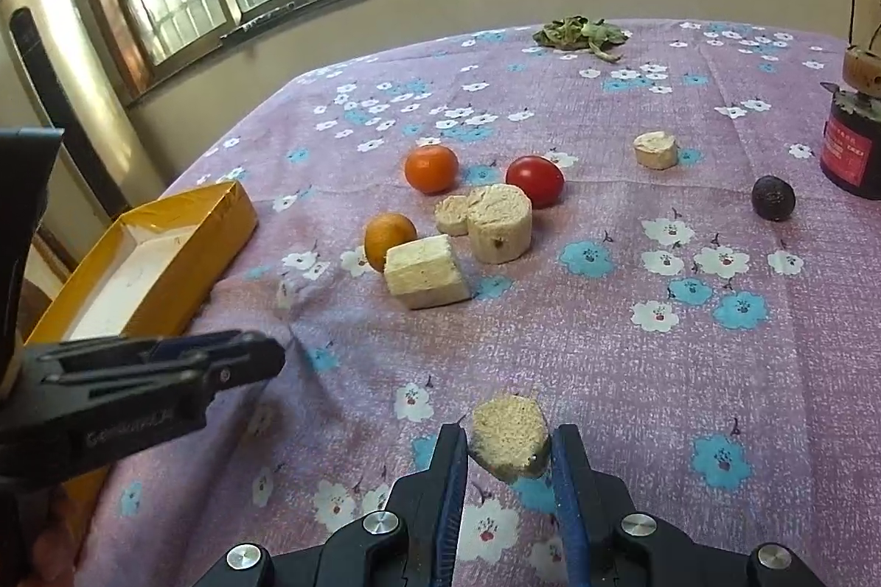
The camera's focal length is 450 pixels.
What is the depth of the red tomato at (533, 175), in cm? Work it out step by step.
True size ≈ 3.2 cm
Edges: (515, 160), (558, 197)
Size in the image = √((558 − 515)² + (197 − 160)²) = 57 px
Depth = focal length × true size ÷ size in the image = 450 × 3.2 ÷ 57 = 25.3 cm
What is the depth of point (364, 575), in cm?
6.4
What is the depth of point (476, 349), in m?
0.199
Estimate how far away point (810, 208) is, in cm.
21.8
